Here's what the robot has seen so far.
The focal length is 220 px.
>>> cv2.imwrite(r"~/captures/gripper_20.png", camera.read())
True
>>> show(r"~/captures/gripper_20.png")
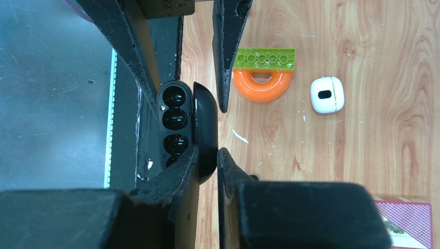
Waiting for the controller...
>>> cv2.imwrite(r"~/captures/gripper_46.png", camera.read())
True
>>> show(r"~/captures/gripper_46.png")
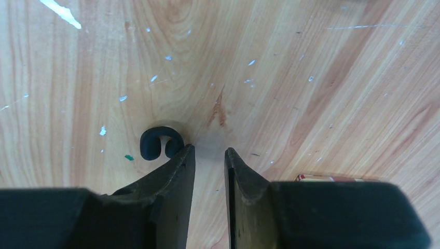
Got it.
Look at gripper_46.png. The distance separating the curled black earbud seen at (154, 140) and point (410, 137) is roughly 203 mm.
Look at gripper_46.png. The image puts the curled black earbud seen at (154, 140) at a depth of 138 mm.
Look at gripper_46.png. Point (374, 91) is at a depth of 150 mm.
